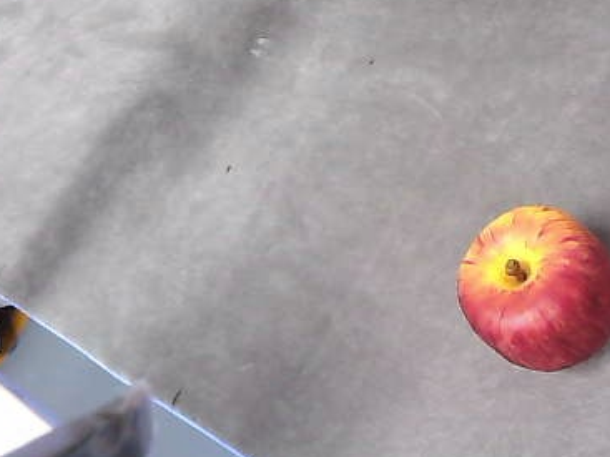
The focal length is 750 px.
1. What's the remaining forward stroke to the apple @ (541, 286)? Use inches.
Roughly 6.9 in
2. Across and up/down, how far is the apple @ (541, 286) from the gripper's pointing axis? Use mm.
54 mm right, then 50 mm down
